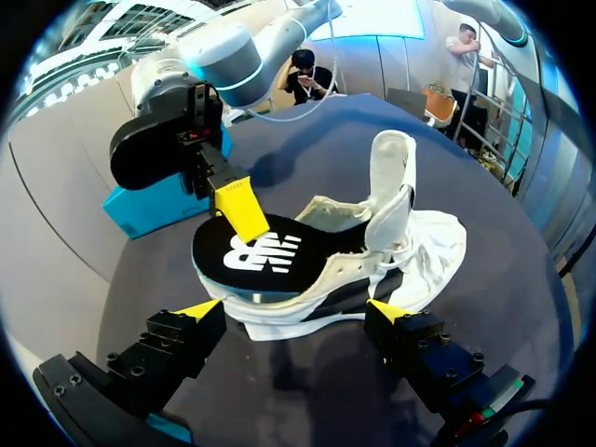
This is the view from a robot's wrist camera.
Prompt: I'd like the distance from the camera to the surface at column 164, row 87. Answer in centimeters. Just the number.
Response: 13.6

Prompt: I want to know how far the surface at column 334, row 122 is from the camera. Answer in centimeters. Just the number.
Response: 55.7

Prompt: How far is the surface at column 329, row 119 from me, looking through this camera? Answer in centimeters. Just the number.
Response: 58.5

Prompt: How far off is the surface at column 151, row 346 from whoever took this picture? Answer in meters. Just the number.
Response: 0.047

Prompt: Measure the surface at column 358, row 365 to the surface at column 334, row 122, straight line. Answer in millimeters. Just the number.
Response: 626

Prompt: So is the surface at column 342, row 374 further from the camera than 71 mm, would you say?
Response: yes

